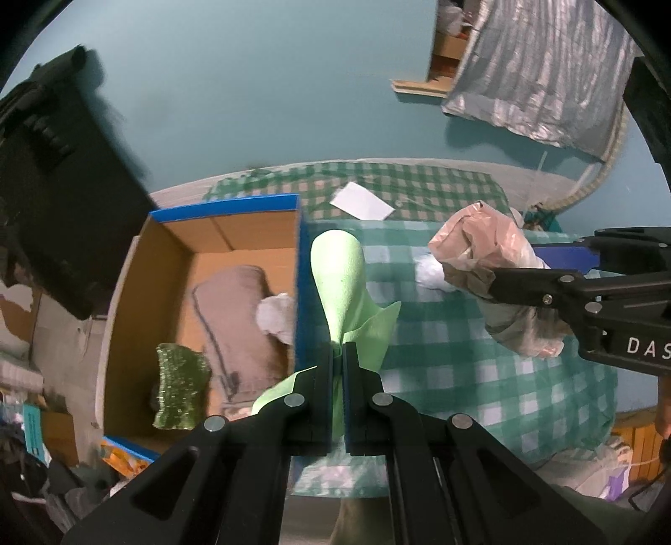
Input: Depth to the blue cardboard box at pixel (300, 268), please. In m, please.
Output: 0.251
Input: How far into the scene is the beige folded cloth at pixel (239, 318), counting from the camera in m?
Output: 0.295
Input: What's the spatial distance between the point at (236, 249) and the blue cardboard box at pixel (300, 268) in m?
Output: 0.184
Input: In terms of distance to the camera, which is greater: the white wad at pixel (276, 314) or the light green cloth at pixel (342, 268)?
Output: white wad
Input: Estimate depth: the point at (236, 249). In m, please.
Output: 0.385
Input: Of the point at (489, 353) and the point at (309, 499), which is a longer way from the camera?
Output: point at (489, 353)
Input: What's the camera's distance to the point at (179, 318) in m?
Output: 0.339
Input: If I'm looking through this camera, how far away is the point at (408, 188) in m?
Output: 0.858
